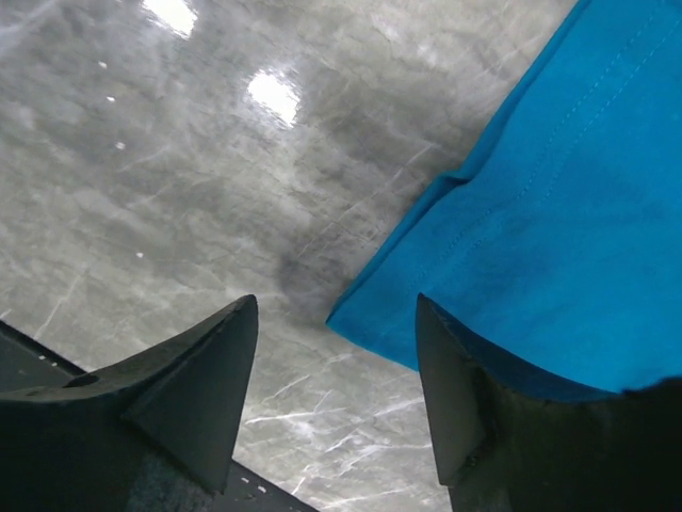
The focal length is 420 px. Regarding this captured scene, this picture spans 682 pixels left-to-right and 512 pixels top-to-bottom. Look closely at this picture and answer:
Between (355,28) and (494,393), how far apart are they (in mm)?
107

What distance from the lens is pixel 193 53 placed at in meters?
0.131

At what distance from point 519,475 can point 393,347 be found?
113 millimetres

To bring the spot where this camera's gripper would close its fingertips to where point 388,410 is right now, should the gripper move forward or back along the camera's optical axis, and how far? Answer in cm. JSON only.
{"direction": "forward", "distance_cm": 4.3}

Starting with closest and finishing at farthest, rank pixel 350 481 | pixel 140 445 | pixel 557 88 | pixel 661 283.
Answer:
1. pixel 140 445
2. pixel 557 88
3. pixel 661 283
4. pixel 350 481

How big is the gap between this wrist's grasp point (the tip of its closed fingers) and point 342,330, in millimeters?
26

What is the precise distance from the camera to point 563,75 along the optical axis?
12.0 centimetres

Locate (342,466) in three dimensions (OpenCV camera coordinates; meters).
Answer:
(-0.004, 0.110, 0.215)

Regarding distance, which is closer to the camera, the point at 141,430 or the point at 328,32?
the point at 141,430

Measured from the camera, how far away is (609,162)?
0.129m

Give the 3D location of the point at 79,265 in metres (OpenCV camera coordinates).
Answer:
(-0.114, 0.005, 0.175)

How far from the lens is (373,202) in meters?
0.146

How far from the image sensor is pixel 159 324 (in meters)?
0.185

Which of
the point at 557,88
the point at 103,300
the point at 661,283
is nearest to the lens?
the point at 557,88

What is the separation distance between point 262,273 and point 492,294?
3.49 inches

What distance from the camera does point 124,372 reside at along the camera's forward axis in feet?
0.264

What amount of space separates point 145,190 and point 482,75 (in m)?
0.123

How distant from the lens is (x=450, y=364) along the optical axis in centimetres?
9.4

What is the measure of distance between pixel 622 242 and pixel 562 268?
0.021m

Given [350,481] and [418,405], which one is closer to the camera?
[418,405]

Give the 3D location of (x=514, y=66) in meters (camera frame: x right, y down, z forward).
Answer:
(0.048, -0.055, 0.122)

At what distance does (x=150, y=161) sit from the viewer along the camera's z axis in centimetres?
14.9

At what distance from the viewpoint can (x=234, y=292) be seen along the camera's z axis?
0.172m

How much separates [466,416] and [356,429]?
0.434ft

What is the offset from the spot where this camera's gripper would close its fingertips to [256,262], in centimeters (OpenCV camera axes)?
(-3.1, -1.5, 1.4)

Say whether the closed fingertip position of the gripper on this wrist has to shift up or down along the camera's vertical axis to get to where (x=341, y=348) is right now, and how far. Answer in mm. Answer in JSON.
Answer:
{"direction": "down", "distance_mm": 22}

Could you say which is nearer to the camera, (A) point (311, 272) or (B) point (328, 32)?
(B) point (328, 32)
